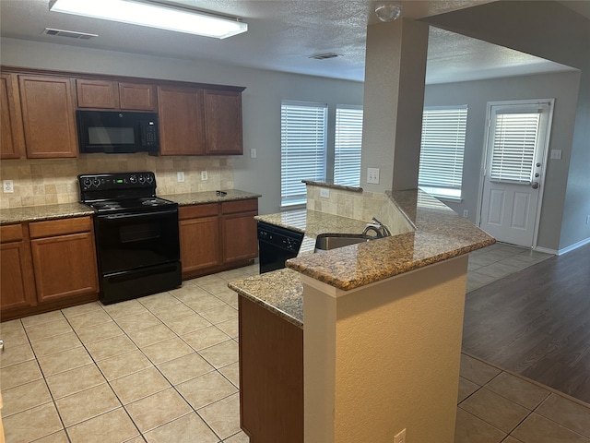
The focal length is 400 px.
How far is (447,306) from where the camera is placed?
163cm

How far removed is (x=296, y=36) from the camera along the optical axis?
10.9 feet

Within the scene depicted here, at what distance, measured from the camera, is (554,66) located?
4.71 meters

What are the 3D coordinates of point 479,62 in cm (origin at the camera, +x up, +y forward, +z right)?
(178, 445, 206)

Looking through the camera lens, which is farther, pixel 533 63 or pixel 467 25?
pixel 533 63

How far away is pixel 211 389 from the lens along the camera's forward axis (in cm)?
252

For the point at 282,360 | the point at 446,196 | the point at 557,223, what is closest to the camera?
the point at 282,360

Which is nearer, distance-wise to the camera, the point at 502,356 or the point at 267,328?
the point at 267,328

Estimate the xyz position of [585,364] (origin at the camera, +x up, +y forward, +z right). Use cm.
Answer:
(-101, 282, 206)

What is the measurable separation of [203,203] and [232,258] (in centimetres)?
78

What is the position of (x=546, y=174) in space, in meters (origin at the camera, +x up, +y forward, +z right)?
(0.63, 5.39, 3.40)

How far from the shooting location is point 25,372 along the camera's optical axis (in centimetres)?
270

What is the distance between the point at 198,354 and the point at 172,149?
2310 millimetres

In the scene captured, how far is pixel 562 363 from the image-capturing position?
2830mm

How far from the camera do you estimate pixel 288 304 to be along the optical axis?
165 cm

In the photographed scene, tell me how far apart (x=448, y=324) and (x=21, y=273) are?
134 inches

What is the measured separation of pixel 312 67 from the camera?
4.98 metres

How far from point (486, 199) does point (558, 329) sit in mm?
3178

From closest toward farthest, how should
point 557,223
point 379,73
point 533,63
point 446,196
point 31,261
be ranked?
point 379,73 → point 31,261 → point 533,63 → point 557,223 → point 446,196

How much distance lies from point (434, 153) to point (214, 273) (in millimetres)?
4322

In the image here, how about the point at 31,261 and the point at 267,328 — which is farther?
the point at 31,261

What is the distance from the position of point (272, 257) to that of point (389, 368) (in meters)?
2.04

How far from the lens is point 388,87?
9.20 ft
